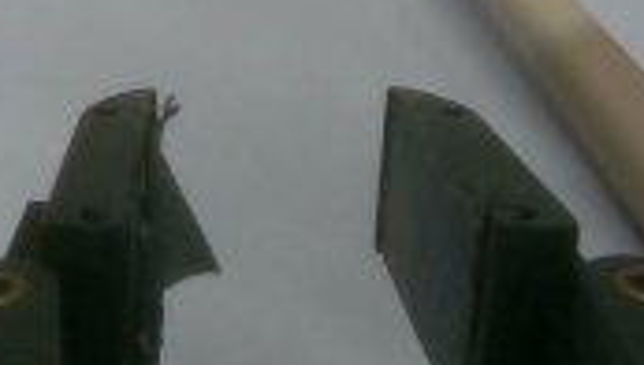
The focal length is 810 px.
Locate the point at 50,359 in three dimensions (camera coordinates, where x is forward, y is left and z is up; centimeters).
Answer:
(6.0, 2.0, -1.3)

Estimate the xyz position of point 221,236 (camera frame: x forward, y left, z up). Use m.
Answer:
(0.162, 0.020, -0.011)

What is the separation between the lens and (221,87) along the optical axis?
0.573 ft

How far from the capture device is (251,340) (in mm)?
156

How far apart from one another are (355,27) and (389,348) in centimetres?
7.2

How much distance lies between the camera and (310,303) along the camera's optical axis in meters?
0.160

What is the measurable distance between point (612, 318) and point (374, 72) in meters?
0.118

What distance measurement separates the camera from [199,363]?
0.152m

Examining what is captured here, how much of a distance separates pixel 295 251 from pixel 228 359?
25mm

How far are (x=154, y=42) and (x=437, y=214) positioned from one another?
0.105m

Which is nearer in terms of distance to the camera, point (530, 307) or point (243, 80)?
point (530, 307)

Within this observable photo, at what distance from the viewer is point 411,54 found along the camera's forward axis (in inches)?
7.33

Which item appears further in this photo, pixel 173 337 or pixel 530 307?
pixel 173 337

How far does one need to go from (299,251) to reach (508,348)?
8.6 centimetres

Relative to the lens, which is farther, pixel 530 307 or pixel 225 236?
pixel 225 236

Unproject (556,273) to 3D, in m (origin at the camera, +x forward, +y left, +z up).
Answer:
(0.079, -0.021, -0.008)

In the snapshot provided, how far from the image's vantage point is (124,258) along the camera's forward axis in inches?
2.88

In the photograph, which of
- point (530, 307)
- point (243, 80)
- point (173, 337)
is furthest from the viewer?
point (243, 80)

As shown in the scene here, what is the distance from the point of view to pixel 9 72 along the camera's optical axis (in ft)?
0.548

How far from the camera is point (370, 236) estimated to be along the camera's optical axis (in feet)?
0.552

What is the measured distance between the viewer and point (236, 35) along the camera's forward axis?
18.0 cm

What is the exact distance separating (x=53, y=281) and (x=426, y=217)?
0.042 metres

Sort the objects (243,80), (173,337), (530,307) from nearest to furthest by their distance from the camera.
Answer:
1. (530,307)
2. (173,337)
3. (243,80)
